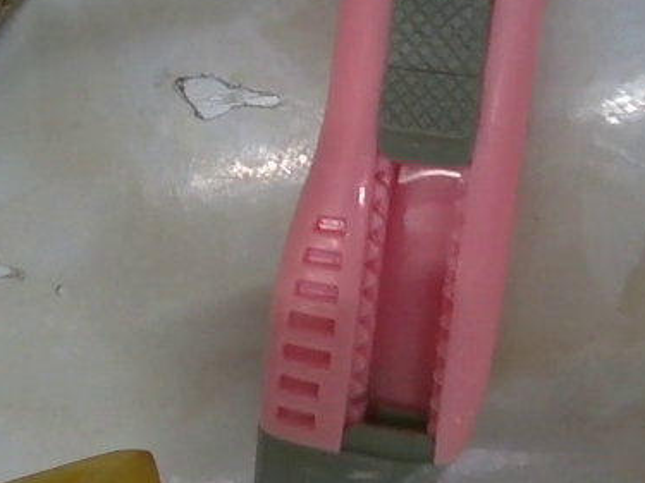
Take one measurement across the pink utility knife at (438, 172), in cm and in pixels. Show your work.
Actual size: about 3.0 cm
Edge pixels: (317, 154), (516, 184)
Apparent size = sqrt((516 - 317)^2 + (184 - 154)^2) = 201 px
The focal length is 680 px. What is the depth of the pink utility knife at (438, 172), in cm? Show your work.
Distance from the camera = focal length * actual size / apparent size = 680 * 3.0 / 201 = 10.1 cm
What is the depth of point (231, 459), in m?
0.120
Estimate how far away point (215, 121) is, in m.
0.110
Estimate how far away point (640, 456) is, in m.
0.114
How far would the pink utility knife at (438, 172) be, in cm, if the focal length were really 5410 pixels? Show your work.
Distance from the camera = focal length * actual size / apparent size = 5410 * 3.0 / 201 = 80.7 cm
